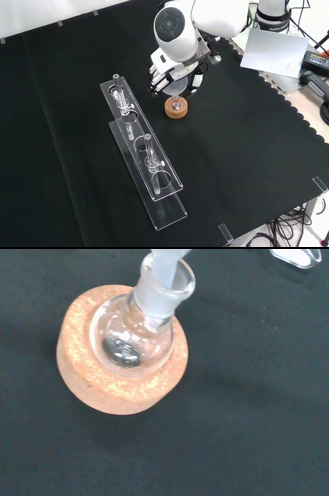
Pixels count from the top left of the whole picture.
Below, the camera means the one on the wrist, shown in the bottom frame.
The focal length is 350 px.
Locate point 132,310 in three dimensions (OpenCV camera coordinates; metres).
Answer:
(-0.017, -0.032, 0.180)

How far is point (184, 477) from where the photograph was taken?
225 millimetres

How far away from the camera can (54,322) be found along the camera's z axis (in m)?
0.229

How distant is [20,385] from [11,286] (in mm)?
68

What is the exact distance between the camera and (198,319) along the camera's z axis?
0.915 feet

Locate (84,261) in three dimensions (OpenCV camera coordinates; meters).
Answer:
(-0.058, -0.081, 0.256)

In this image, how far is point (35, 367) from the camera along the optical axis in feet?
0.701

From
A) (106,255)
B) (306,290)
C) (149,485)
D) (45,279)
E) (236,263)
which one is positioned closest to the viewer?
(149,485)

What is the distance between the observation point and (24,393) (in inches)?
8.10

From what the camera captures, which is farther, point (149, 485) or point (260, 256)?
point (260, 256)

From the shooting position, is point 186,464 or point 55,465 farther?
point 186,464

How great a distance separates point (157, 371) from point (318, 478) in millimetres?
154

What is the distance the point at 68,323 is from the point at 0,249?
0.083 meters

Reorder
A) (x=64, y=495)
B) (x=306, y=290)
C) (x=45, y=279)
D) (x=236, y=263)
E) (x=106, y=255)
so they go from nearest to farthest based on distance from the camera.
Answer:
(x=64, y=495), (x=45, y=279), (x=106, y=255), (x=236, y=263), (x=306, y=290)

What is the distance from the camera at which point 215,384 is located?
26.2 cm

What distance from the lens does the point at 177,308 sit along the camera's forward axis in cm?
27.4

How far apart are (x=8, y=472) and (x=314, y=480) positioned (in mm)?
211

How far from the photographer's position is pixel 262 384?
0.279 m

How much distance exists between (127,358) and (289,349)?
16.9 cm

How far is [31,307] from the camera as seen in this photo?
22.7 centimetres

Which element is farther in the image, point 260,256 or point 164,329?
point 260,256

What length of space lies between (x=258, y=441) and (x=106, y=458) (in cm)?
11.4

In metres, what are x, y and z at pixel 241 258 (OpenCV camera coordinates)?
(0.071, -0.106, 0.327)
